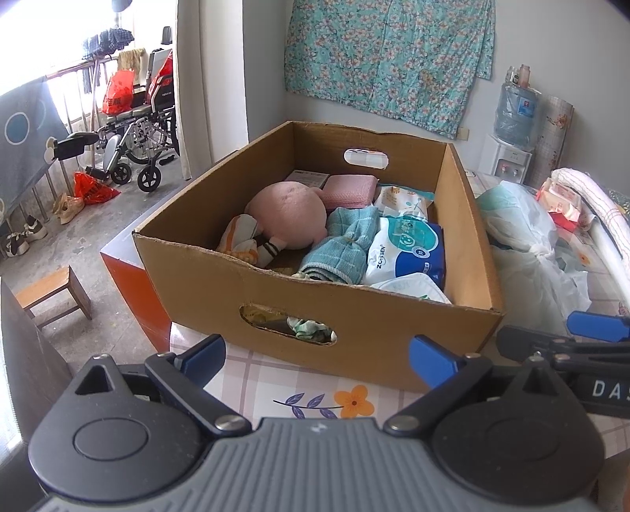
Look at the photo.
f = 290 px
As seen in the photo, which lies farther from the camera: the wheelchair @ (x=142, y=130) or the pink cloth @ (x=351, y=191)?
wheelchair
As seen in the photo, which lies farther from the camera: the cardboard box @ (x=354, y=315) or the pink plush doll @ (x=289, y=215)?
pink plush doll
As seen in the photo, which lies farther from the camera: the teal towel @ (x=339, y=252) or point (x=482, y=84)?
point (x=482, y=84)
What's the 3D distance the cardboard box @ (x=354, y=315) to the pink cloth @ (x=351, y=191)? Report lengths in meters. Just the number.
0.242
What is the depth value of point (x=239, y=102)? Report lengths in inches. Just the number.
59.9
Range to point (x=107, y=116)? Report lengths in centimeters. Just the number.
171.2
